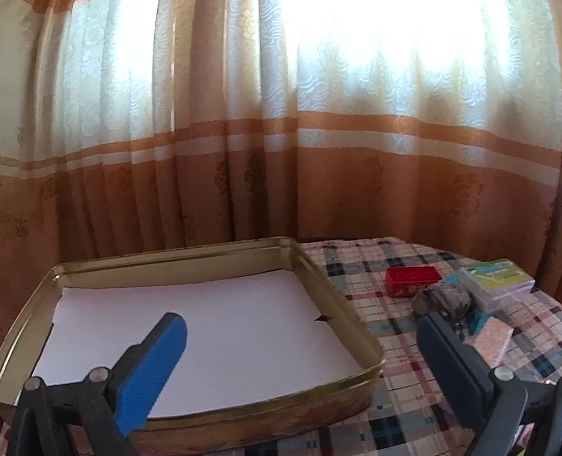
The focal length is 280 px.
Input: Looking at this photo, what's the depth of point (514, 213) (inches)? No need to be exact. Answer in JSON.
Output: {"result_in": 16}
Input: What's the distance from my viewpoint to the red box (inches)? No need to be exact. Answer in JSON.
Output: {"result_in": 11}
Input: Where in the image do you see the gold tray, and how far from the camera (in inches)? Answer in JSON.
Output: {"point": [345, 398], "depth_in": 6}
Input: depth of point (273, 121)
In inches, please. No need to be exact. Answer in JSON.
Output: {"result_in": 20}
